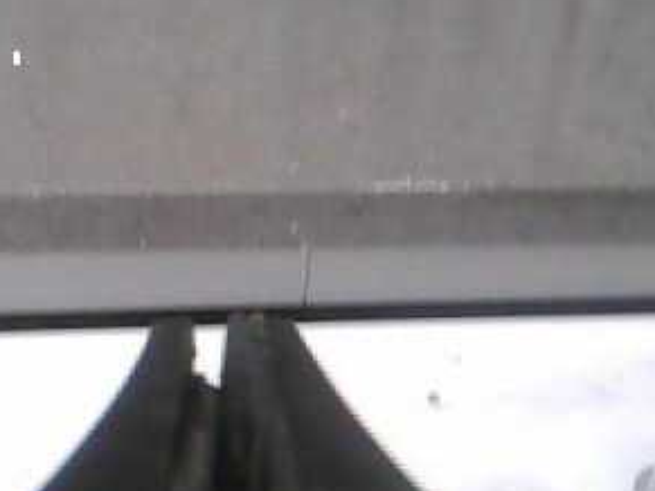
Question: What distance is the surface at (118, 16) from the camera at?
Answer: approximately 0.705 m

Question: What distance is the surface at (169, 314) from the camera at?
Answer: approximately 0.611 m

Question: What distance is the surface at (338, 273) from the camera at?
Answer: approximately 0.607 m

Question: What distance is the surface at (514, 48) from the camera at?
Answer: approximately 0.708 m

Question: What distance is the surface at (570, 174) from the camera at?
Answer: approximately 0.587 m

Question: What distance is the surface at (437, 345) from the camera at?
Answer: approximately 0.612 m

